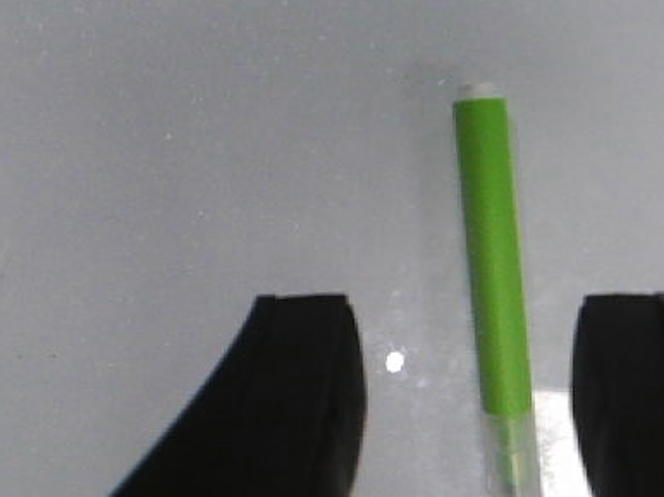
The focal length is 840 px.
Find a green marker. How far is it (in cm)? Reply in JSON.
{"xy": [480, 109], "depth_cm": 24.3}
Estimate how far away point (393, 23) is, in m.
0.26
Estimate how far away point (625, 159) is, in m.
0.26
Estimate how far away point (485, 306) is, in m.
0.25
